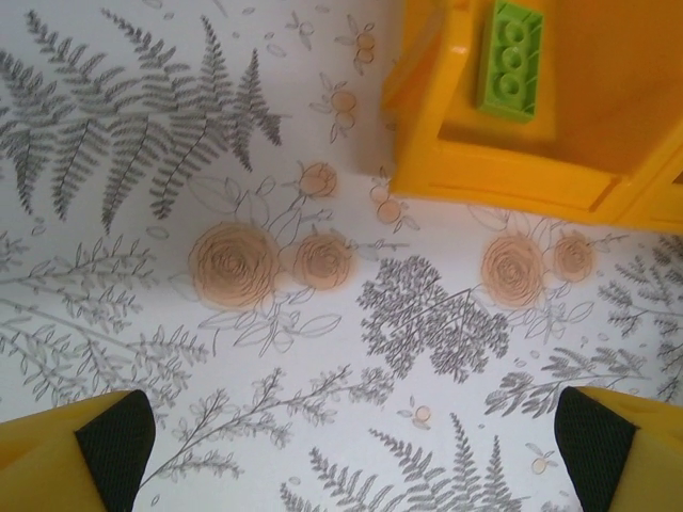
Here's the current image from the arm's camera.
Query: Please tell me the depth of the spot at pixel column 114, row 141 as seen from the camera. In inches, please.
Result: 7.2 inches.
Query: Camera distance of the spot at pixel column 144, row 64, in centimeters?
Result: 19.0 centimeters.
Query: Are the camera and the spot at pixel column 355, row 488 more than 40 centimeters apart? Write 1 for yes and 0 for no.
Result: 0
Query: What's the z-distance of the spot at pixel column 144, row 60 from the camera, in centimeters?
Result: 19.0 centimeters.
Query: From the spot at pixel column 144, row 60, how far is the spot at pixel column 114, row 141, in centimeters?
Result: 4.1 centimeters.
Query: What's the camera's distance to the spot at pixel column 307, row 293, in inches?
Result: 7.8 inches.
